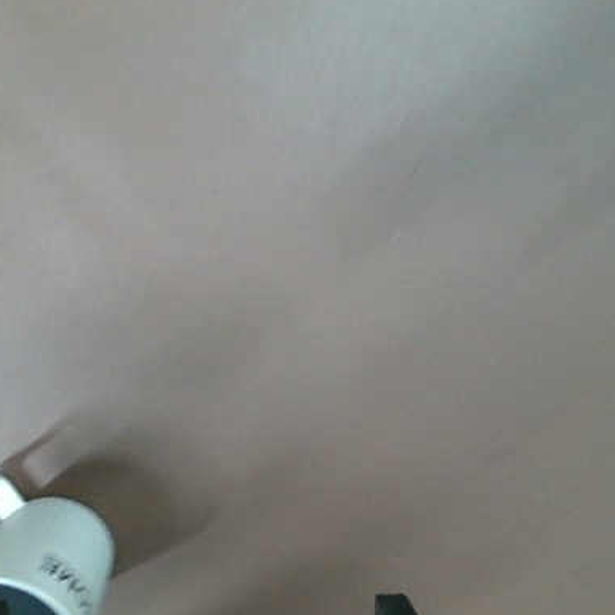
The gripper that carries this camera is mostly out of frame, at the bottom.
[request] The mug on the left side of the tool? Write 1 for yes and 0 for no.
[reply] 1
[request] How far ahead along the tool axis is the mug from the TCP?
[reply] 14.1 centimetres
